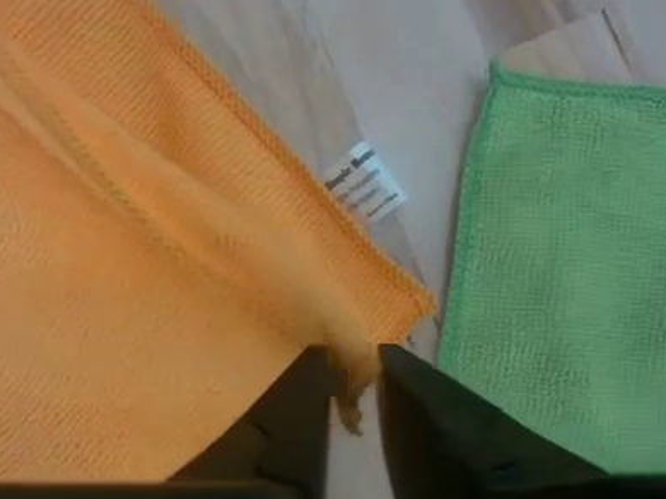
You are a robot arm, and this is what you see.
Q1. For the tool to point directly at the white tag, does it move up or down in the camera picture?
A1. Up.

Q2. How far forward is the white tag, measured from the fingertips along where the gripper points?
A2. 6.9cm.

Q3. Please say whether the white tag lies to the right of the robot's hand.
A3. Yes.

